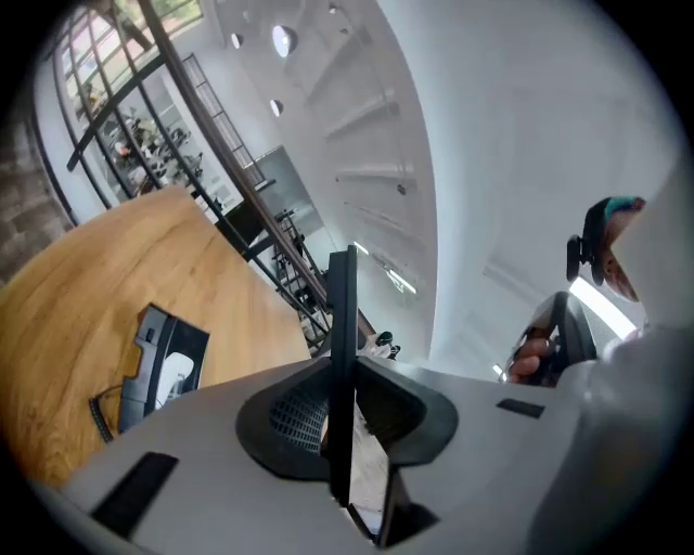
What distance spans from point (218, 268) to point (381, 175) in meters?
4.24

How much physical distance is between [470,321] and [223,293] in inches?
189.03

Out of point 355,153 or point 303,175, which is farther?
point 303,175

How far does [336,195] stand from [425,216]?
603.8 cm

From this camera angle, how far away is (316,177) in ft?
19.06

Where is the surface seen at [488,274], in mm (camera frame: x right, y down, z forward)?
(2512, -51, 2336)

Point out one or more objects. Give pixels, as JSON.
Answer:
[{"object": "thin dark slab", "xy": [341, 315]}, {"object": "dark lead", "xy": [101, 409]}]

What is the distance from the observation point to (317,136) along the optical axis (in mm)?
4798

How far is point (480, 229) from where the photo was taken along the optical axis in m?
1.78

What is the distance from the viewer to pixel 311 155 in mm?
5237

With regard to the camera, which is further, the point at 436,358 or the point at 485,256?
the point at 436,358

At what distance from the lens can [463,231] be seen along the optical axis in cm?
161.4

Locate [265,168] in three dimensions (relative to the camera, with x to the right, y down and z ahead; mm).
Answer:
(-2997, -4091, 5091)

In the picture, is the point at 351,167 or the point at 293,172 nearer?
the point at 351,167

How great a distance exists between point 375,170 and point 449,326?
419.2 cm

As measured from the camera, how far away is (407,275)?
5084mm

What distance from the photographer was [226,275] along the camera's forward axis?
0.55 meters

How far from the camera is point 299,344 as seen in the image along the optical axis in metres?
0.86
